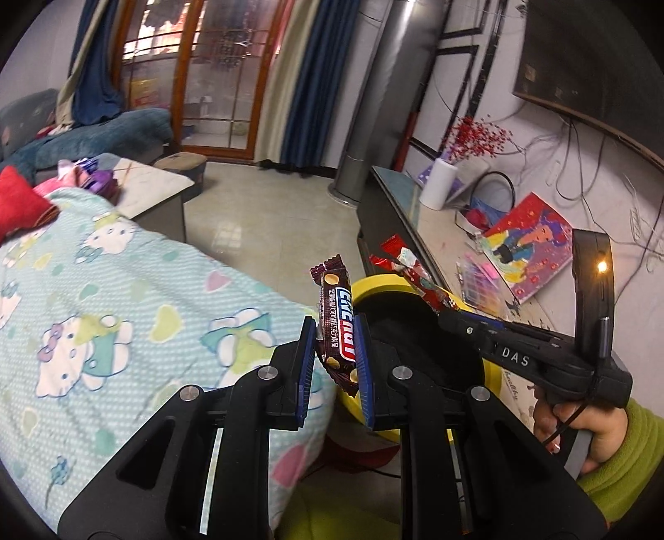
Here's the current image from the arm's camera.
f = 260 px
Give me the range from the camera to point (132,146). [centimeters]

117.7 centimeters

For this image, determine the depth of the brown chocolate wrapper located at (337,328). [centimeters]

11.9 centimeters

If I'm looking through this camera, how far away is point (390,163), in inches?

68.4 inches

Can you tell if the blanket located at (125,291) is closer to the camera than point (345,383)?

no

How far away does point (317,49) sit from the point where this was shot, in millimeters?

1304 millimeters

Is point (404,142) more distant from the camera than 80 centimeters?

yes

